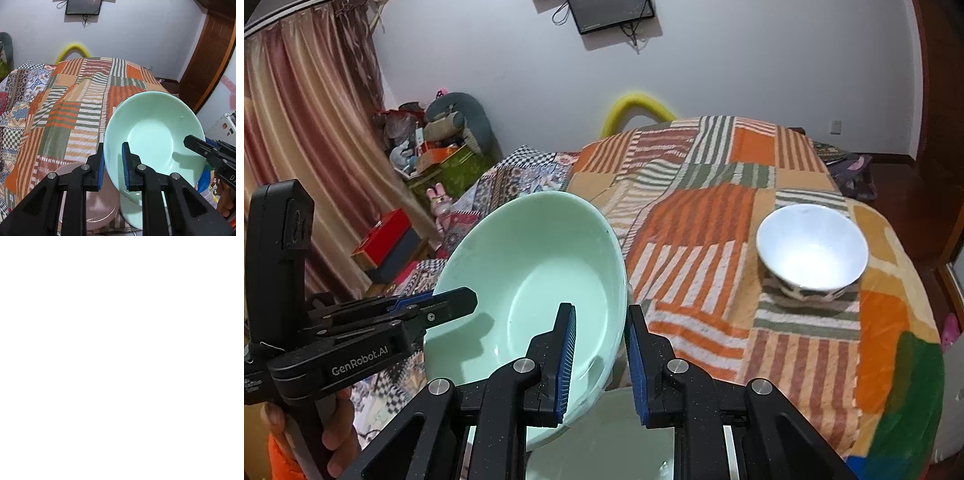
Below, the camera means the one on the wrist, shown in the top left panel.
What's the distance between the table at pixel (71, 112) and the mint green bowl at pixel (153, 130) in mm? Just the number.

293

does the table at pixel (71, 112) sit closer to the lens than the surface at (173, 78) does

Yep.

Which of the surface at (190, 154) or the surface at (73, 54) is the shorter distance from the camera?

surface at (190, 154)

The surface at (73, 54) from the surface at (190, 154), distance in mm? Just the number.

1555

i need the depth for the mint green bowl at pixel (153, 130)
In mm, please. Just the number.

155

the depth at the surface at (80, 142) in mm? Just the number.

298

